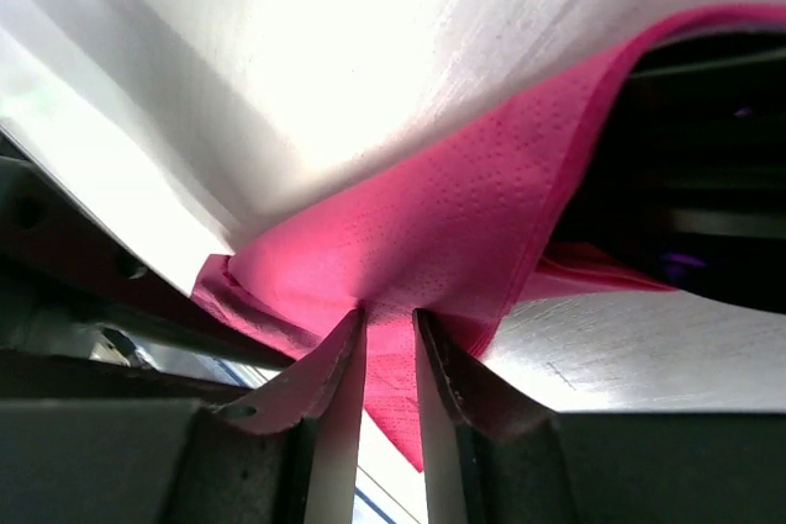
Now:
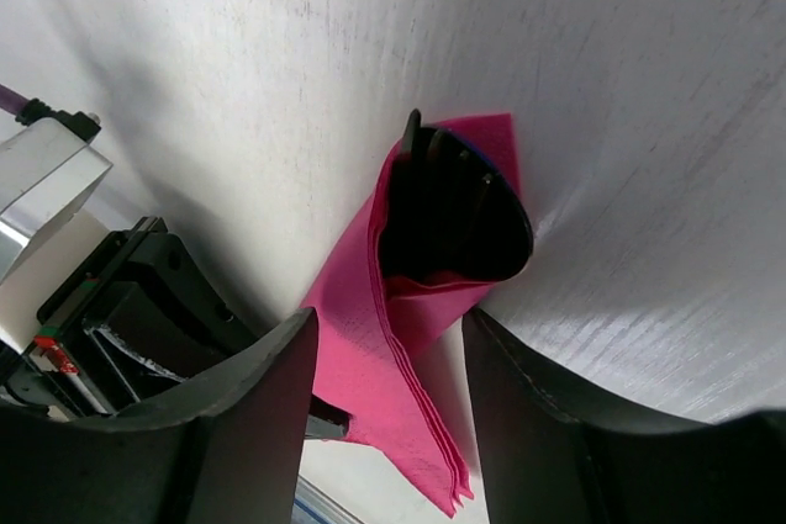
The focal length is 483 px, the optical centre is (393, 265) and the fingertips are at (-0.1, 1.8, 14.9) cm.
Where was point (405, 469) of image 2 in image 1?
[376, 410]
